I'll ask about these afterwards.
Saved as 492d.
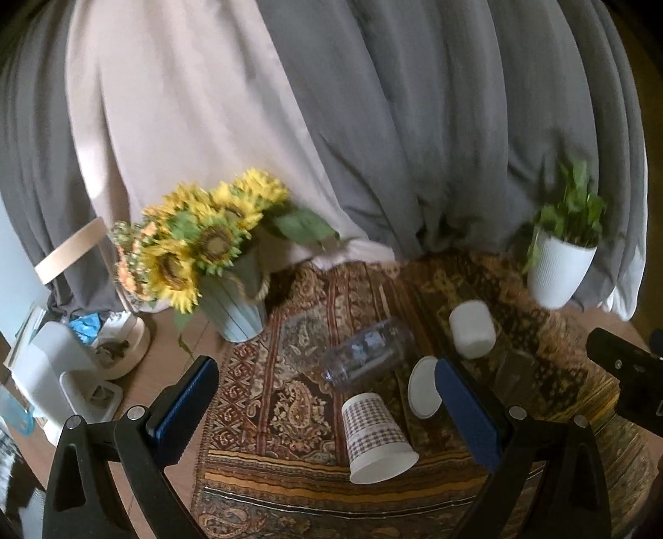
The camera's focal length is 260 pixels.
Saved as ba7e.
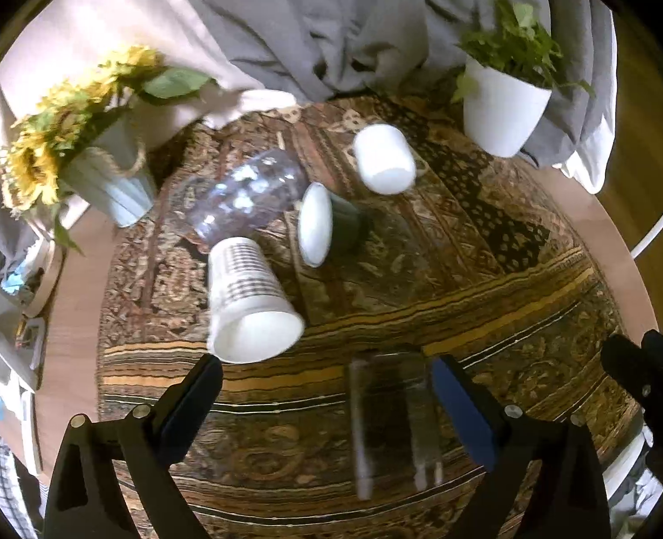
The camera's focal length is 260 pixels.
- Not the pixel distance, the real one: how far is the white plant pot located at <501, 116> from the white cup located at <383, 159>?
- About 22.2 cm apart.
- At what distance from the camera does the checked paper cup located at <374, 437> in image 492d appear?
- Somewhere near 22.0 cm.
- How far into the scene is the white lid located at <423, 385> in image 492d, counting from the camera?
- The white lid located at <423, 385> in image 492d sits about 29.9 cm away.
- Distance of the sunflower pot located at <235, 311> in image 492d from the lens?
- That's 39.9 cm.
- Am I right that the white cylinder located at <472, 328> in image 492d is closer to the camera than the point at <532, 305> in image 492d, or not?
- yes
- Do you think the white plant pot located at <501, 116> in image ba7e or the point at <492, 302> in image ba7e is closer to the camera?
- The point at <492, 302> in image ba7e sits closer.
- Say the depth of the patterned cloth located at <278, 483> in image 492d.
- 23.0 cm.
